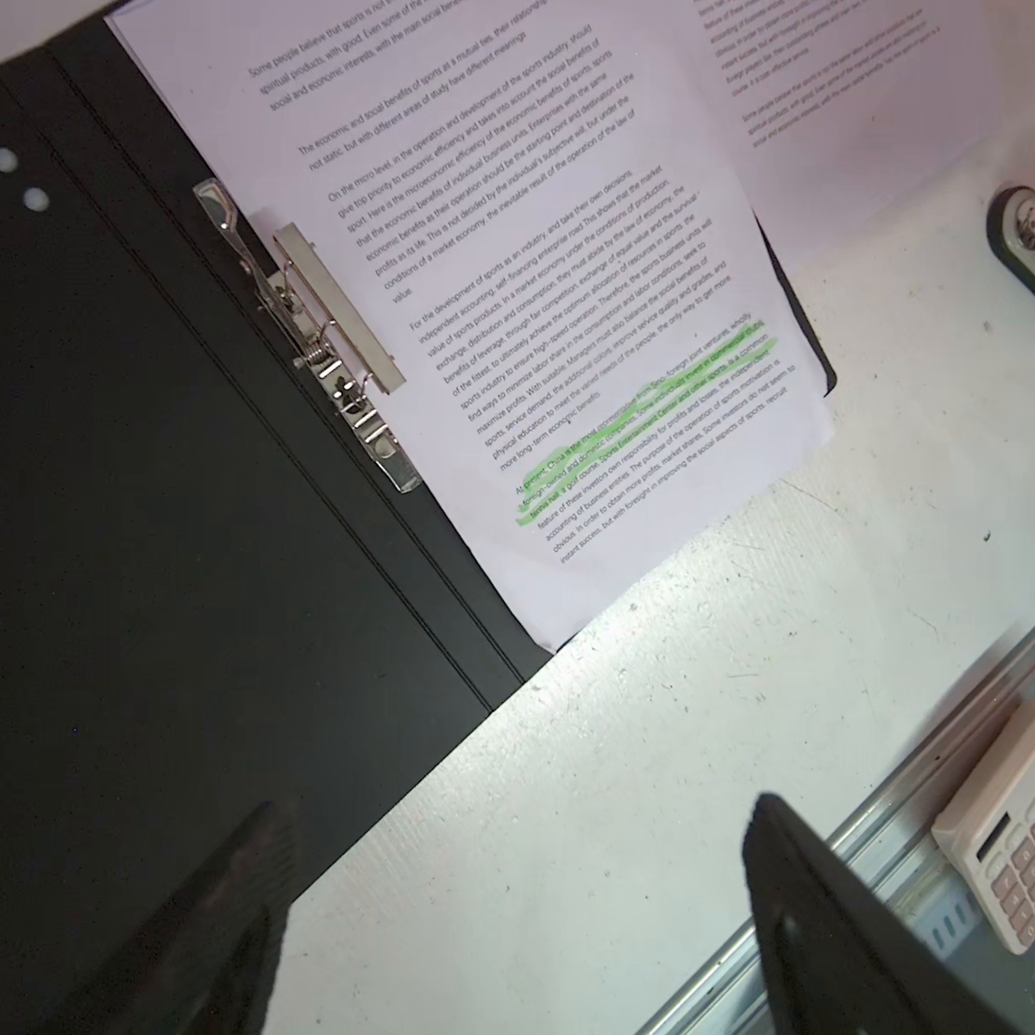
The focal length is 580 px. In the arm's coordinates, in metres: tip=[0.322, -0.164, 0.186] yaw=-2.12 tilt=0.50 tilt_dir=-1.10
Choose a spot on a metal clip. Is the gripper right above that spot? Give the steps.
Metal clip: at (279, 299)
Where the gripper would land: (396, 611)
Gap right in the picture: about -0.047 m
Gap up in the picture: about 0.125 m
Picture right, in the arm's axes = (cos(yaw), sin(yaw)) = (cos(-2.12), sin(-2.12)) = (-0.522, -0.853)
Picture up, in the arm's axes = (-sin(yaw), cos(yaw)) = (0.853, -0.522)
Move = gap right * picture right + gap up * picture up = -0.047 * (-0.522, -0.853) + 0.125 * (0.853, -0.522) = (0.131, -0.025) m
Target = tip + move = (0.322, -0.164) + (0.131, -0.025) = (0.453, -0.189) m
Length of the move = sqrt(0.131^2 + (-0.025)^2) = 0.133 m
Lined up (within 0.02 m)? 0.133 >= 0.02, so no
